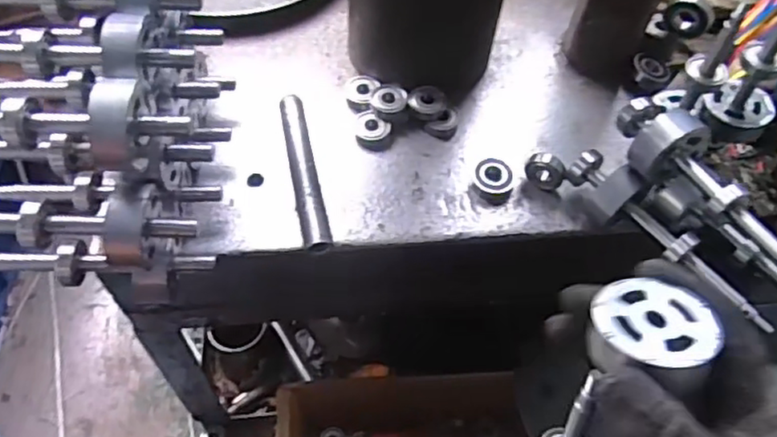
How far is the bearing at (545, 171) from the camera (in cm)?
49.7
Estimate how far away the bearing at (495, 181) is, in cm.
50.1
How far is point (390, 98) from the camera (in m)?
0.530
